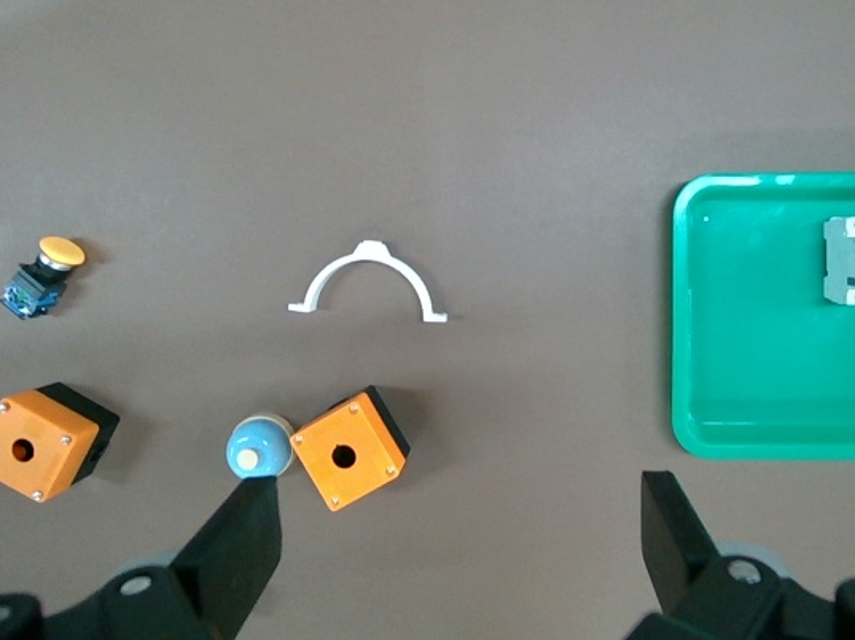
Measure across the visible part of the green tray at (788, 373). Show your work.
True size ≈ 26.3 cm
Opposite edges: (839, 174), (839, 457)
Size in the image = 457 − 174 = 283 px
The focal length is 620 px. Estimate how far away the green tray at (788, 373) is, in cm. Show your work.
Depth = focal length × true size ÷ size in the image = 620 × 26.3 ÷ 283 = 57.6 cm
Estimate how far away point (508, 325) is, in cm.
59.9
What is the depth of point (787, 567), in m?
0.598
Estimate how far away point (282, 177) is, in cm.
60.1
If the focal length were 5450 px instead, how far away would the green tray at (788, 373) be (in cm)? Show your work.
Depth = focal length × true size ÷ size in the image = 5450 × 26.3 ÷ 283 = 506.5 cm
